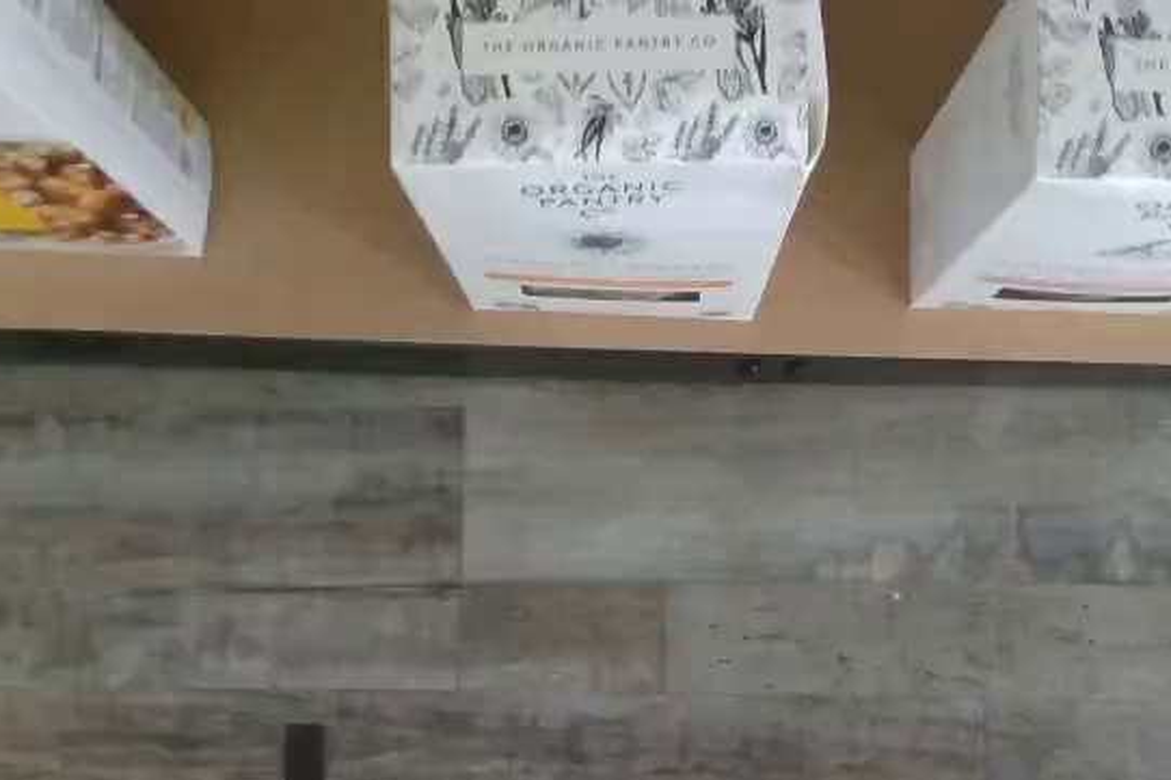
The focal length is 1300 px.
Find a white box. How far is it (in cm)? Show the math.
Location: (606, 150)
Opposite edges: (392, 160), (815, 160)
Size in pixels = 815 - 392 = 423 px
Real size ≈ 12.1 cm
Depth = focal length · real size / size in pixels = 1300 · 12.1 / 423 = 37.2 cm
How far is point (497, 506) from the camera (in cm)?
62.4
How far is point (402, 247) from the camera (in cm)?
55.6
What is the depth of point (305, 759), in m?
0.616
